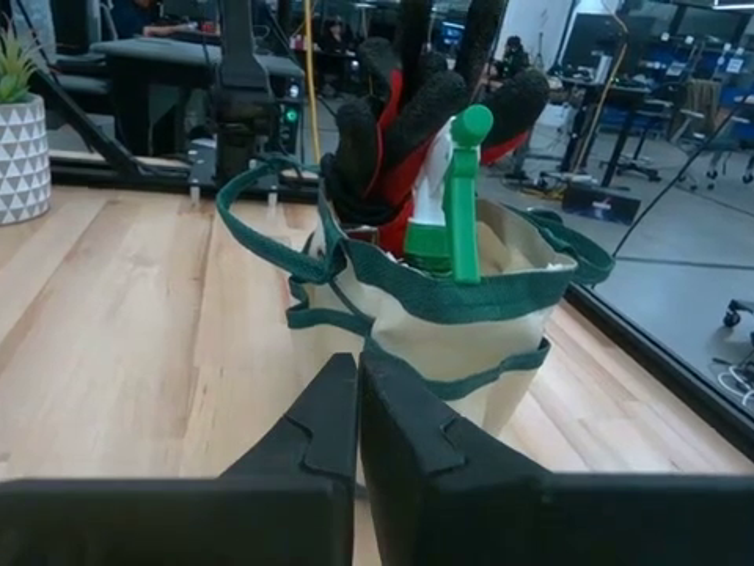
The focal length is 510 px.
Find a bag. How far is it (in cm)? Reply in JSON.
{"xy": [462, 330], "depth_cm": 21.6}
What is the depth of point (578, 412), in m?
0.382
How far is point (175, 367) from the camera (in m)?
0.371
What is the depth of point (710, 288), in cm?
299.2
